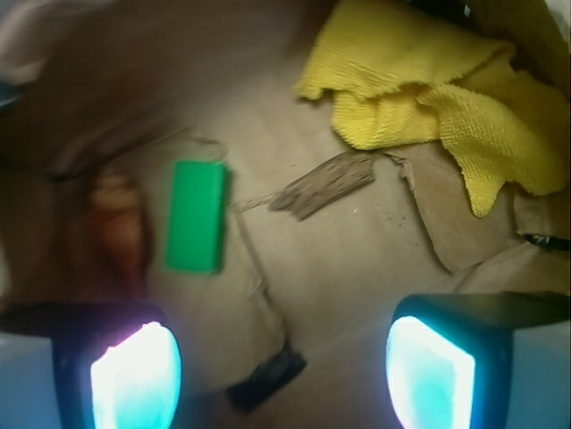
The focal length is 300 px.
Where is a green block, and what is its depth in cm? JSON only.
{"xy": [199, 182], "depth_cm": 16.2}
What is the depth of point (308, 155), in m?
0.179
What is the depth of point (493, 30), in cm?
12.9
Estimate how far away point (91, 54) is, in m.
0.115
